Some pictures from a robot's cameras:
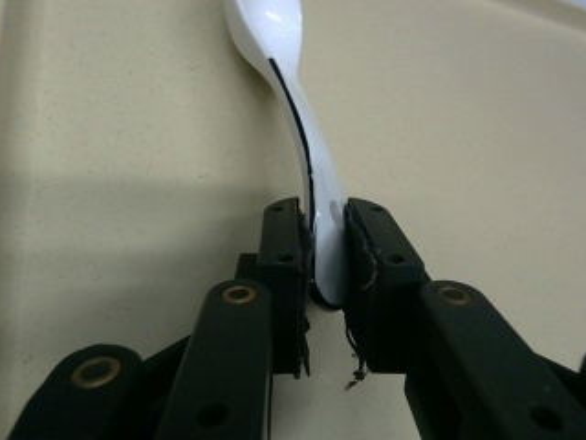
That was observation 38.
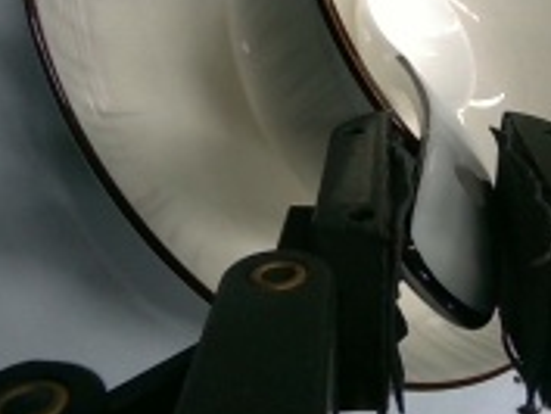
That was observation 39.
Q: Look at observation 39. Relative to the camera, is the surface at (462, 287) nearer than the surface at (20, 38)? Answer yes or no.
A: Yes.
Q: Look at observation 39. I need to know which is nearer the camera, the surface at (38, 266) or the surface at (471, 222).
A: Looks like the surface at (471, 222).
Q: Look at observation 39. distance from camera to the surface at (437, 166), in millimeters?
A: Around 89 mm.
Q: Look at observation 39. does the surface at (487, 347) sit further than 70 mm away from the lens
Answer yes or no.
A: Yes.
